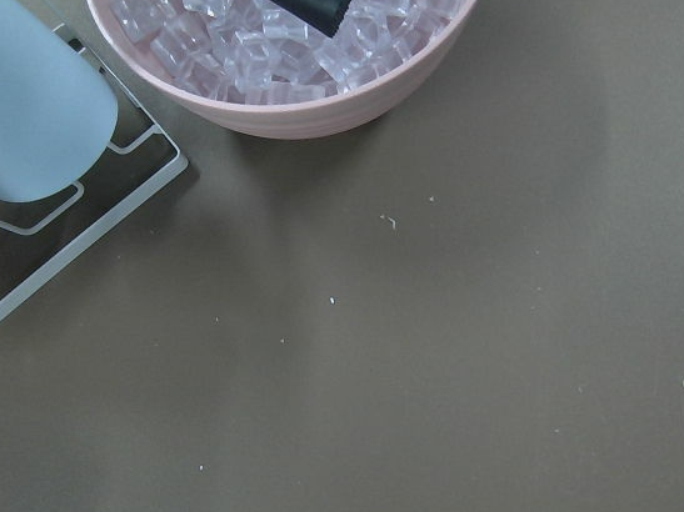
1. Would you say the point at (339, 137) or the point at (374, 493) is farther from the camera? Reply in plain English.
Probably the point at (339, 137).
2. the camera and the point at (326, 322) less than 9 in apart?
no
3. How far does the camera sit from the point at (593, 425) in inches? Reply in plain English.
The camera is 11.4 in from the point at (593, 425).
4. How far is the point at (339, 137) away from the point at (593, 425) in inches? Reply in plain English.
I'd say 8.1 in.
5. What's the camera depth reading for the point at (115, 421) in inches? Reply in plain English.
That's 12.3 in.
